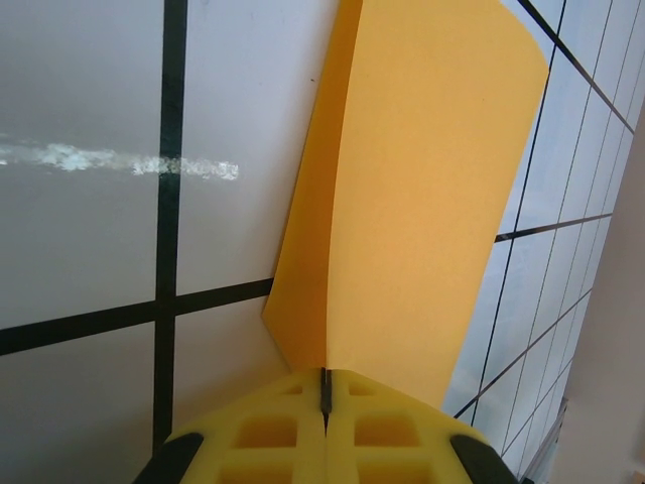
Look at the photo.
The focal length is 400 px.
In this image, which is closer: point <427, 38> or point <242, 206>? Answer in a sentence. Comparing point <427, 38> and point <242, 206>, the smaller distance from the camera belongs to point <242, 206>.
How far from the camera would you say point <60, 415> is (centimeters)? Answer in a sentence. The range from the camera to point <60, 415> is 6.4cm.
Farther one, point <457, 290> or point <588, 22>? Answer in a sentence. Ranking point <457, 290> and point <588, 22> by depth, the farther comes out as point <588, 22>.
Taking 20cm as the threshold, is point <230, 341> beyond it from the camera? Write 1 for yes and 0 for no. 0
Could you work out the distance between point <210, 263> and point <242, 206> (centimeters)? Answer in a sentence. The estimated distance from point <242, 206> to point <210, 263> is 1.3cm.
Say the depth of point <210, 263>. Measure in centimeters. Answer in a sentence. The estimated depth of point <210, 263> from the camera is 7.8cm.
